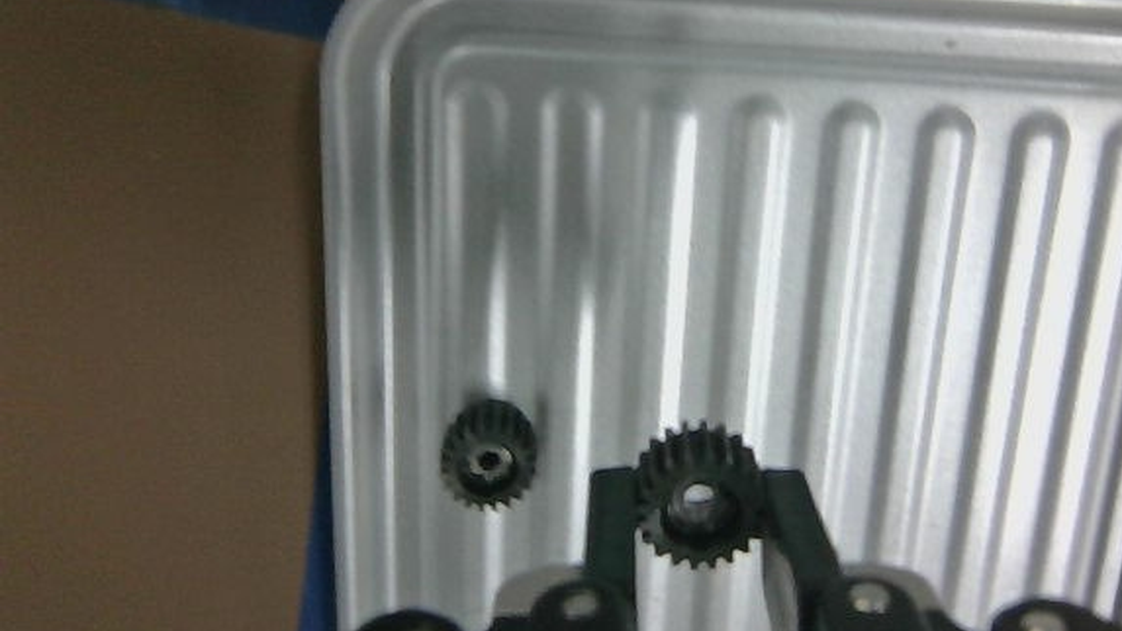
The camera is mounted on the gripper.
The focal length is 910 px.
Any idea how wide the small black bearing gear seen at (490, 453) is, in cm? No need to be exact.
2
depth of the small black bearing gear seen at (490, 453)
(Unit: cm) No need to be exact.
20
